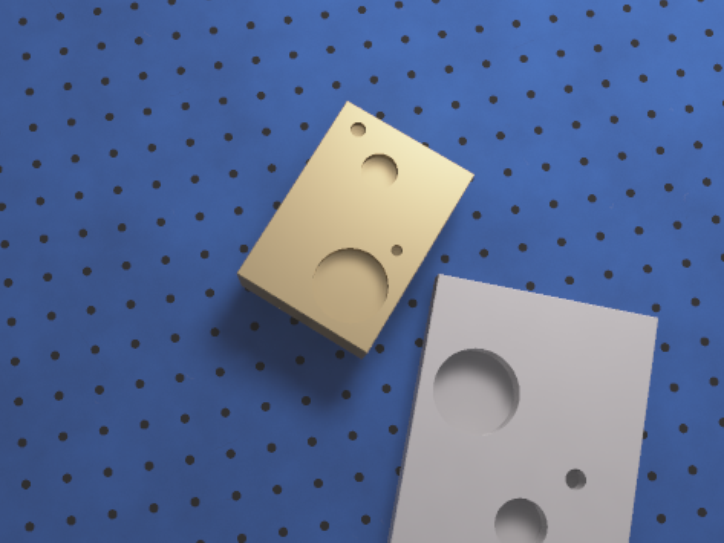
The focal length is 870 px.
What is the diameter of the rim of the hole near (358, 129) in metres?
0.009
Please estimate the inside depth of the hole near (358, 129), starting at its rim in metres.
0.005
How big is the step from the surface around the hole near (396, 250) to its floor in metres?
0.005
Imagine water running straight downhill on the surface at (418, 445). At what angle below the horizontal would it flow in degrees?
1
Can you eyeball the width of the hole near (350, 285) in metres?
0.044
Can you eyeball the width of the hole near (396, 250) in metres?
0.007
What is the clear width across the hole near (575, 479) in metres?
0.012
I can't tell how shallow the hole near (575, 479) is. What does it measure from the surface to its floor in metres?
0.013
